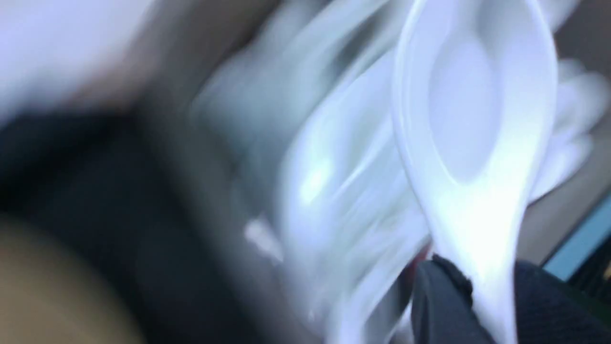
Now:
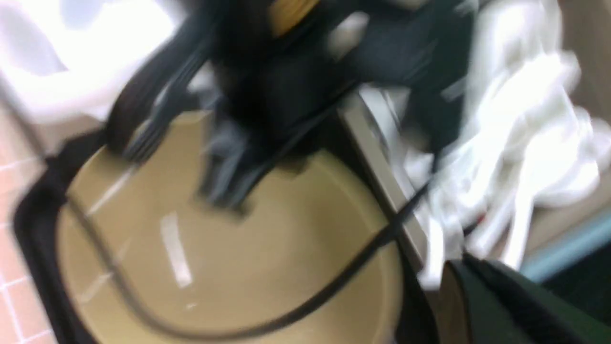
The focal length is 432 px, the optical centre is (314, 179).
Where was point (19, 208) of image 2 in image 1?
out of view
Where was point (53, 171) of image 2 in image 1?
out of view
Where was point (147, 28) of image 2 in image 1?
out of view
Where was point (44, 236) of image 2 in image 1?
out of view
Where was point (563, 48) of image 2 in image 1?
out of view
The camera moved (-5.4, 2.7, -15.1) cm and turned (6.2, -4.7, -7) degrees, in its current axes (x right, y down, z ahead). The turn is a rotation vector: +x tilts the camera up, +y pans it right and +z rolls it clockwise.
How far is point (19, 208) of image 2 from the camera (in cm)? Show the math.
Same point in image 1: out of view, so can't triangulate
Depth ~ 35.9 cm
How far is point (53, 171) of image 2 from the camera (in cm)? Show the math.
Same point in image 1: out of view, so can't triangulate
Depth ~ 35.6 cm
